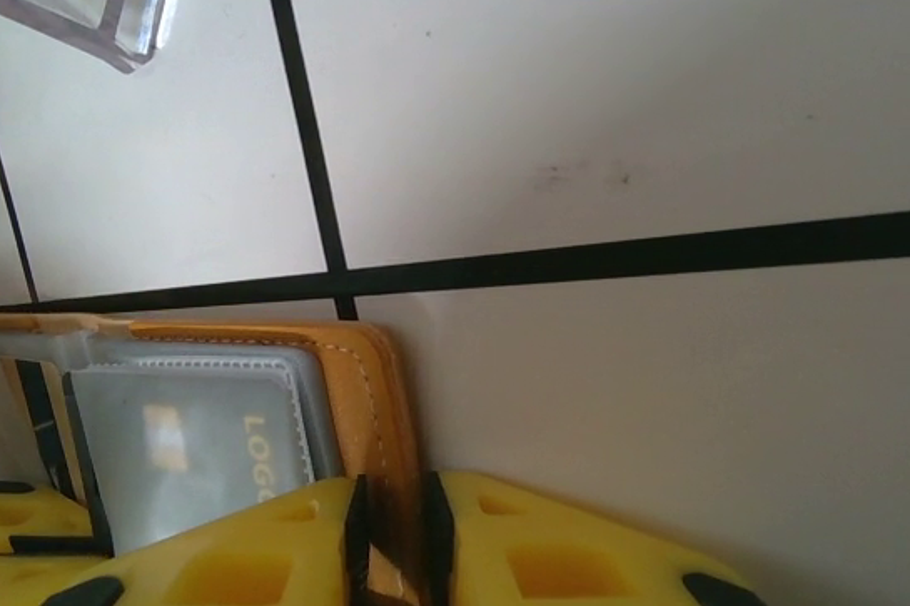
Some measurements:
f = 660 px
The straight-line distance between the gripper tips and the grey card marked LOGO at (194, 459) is 35 mm.
